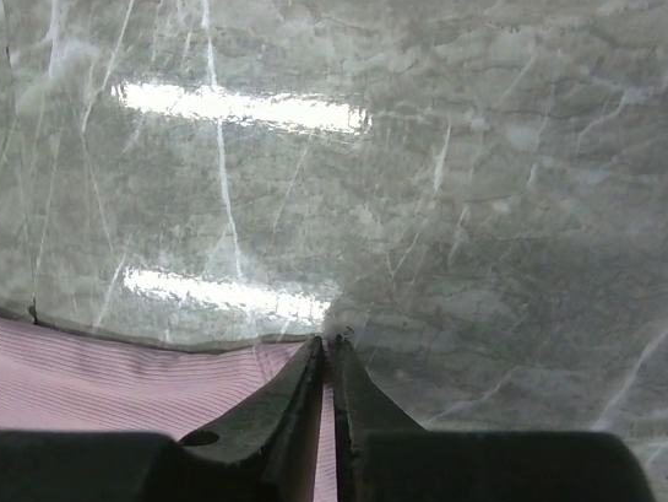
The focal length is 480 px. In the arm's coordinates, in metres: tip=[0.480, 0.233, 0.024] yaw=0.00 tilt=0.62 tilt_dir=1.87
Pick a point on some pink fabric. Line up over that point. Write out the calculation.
Pink fabric: pixel (11, 374)
Going straight down, the gripper lands at: (332, 340)
Offset right in the picture ≈ -0.125 m
Offset up in the picture ≈ -0.023 m
Picture right, in the arm's axes = (cos(yaw), sin(yaw)) = (cos(0.00), sin(0.00)) = (1.000, 0.000)
Picture up, in the arm's axes = (-sin(yaw), cos(yaw)) = (0.000, 1.000)
Move = offset right * picture right + offset up * picture up = -0.125 * (1.000, 0.000) + (-0.023) * (0.000, 1.000) = (-0.125, -0.023) m
New position = tip + move = (0.480, 0.233) + (-0.125, -0.023) = (0.355, 0.210) m
Distance to move = sqrt((-0.125)^2 + (-0.023)^2) = 0.127 m
Already lined up (within 0.02 m)? 0.127 >= 0.02, so no
